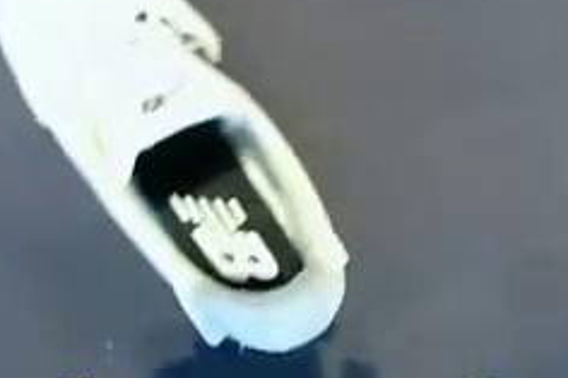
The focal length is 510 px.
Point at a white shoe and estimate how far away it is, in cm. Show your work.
Position in the image: (145, 49)
Edge pixels: (92, 184), (245, 94)
Size in pixels = √((245 - 92)² + (184 - 94)²) = 178 px
Actual size ≈ 7.2 cm
Depth = focal length · actual size / size in pixels = 510 · 7.2 / 178 = 20.6 cm
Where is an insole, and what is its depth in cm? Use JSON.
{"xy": [215, 217], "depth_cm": 24.7}
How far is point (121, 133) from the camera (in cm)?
18.5
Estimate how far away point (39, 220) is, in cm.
28.6
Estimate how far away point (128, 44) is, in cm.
20.9
